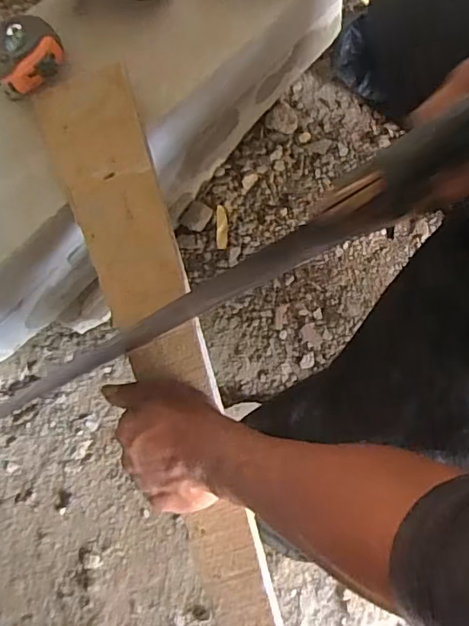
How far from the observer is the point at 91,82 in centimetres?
51.8

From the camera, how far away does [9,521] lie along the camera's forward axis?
67.9 centimetres

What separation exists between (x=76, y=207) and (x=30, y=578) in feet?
1.43

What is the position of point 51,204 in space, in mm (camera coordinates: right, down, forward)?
(-163, -105, 518)

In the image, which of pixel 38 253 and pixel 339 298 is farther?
pixel 339 298

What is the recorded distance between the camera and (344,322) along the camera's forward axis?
0.70 meters

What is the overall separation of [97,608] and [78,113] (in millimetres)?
535

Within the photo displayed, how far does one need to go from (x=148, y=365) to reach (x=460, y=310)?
10.38 inches

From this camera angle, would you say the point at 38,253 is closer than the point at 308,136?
Yes

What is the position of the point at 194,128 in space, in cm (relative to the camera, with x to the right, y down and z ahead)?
(-3.8, -20.7, 58.1)

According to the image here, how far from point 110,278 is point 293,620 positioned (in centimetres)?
45.5

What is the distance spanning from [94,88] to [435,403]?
419 millimetres

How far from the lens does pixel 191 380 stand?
1.475ft

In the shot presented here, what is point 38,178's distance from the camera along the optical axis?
0.52 metres

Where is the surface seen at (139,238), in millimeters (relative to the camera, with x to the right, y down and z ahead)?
(-78, -70, 486)

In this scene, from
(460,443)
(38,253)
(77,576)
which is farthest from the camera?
(77,576)

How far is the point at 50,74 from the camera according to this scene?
1.730ft

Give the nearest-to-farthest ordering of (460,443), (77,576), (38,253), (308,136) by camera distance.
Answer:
1. (460,443)
2. (38,253)
3. (77,576)
4. (308,136)

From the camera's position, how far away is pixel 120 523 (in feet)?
2.21

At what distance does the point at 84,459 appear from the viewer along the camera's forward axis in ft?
2.25

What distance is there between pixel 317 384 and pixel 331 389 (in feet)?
0.04

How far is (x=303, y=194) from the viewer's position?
0.73 m
